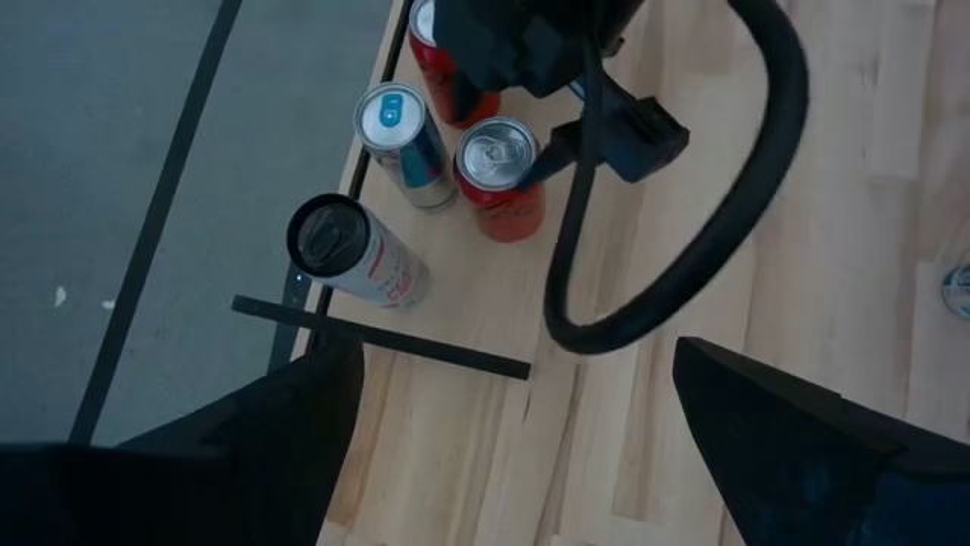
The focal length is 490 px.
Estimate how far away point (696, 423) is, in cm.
10.0
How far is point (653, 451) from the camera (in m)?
0.441
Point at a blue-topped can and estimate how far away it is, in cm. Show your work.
Position in the image: (396, 128)
Edge pixels: (378, 162), (438, 132)
Size in pixels = √((438 − 378)² + (162 − 132)²) = 67 px
Physical size ≈ 4.9 cm
Distance = focal length × physical size / size in pixels = 490 × 4.9 / 67 = 35.8 cm
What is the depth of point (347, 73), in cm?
152.6
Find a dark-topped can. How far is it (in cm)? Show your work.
Position in the image: (344, 249)
Edge pixels: (330, 286), (384, 227)
Size in pixels = √((384 − 330)² + (286 − 227)²) = 80 px
Physical size ≈ 5.1 cm
Distance = focal length × physical size / size in pixels = 490 × 5.1 / 80 = 31.2 cm
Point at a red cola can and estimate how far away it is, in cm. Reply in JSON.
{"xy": [496, 152], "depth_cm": 33.3}
